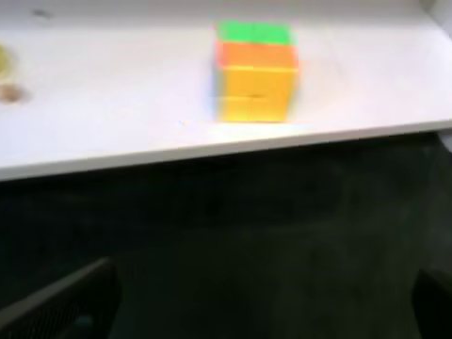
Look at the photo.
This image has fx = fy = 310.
The real width of the cube at column 256, row 60 is roughly 50 mm.
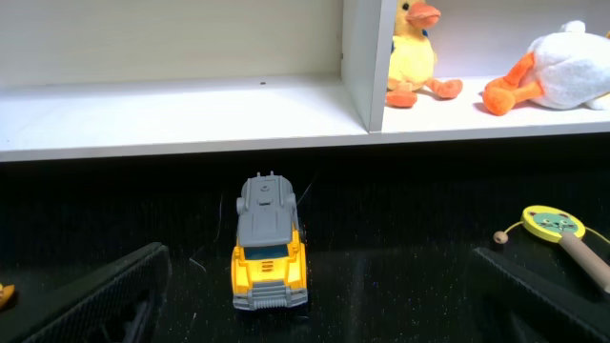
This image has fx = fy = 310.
The real width of the toy truck at column 268, row 258 is roughly 50 mm.
